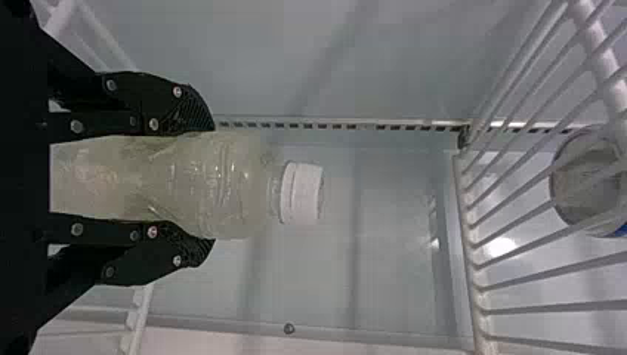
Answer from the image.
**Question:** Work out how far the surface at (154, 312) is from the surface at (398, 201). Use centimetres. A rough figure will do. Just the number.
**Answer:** 25

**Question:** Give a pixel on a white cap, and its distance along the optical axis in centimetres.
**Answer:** (302, 194), 15 centimetres

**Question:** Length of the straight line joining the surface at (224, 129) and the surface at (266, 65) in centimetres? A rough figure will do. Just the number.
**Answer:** 10

